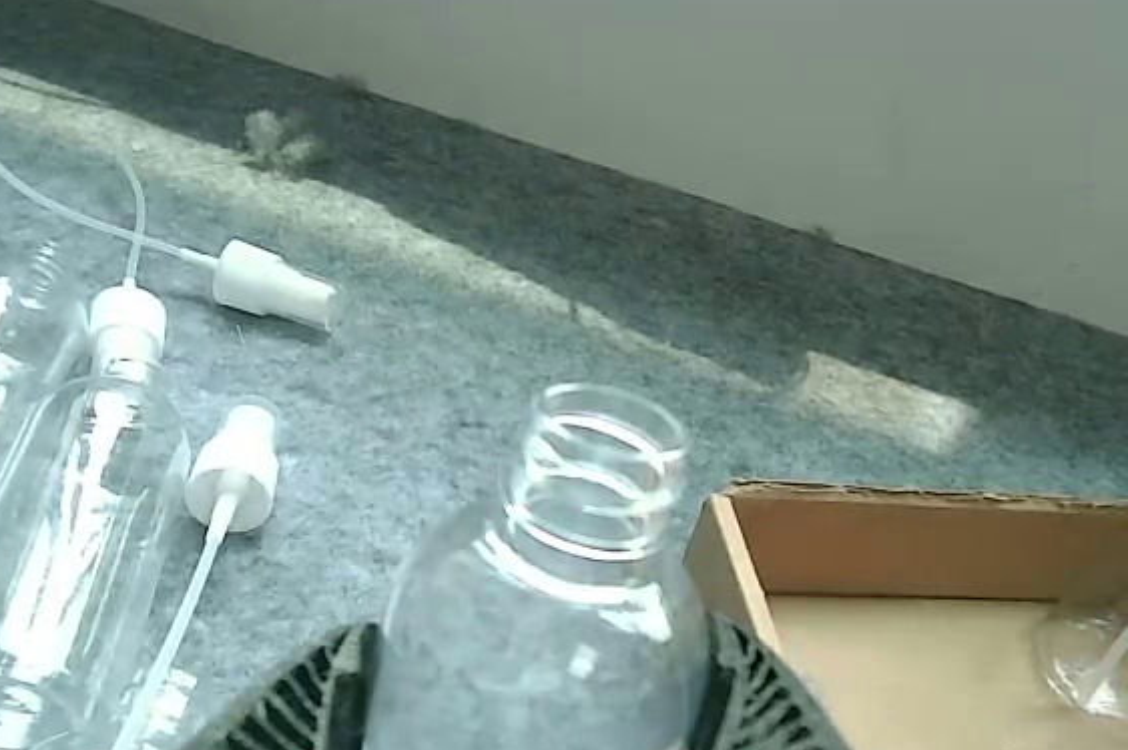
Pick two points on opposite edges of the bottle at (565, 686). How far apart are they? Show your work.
True span ≈ 4.3 cm
Endpoints: (382, 651), (694, 712)
Apparent span = √((694 − 382)² + (712 − 651)²) = 318 px
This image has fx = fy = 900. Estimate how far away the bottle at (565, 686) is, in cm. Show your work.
Depth = focal length × true span / apparent span = 900 × 4.3 / 318 = 12.2 cm
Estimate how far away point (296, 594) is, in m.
0.240
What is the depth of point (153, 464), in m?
0.264
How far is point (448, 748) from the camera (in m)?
0.119
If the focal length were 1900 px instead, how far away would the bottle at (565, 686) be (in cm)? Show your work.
Depth = focal length × true span / apparent span = 1900 × 4.3 / 318 = 25.7 cm
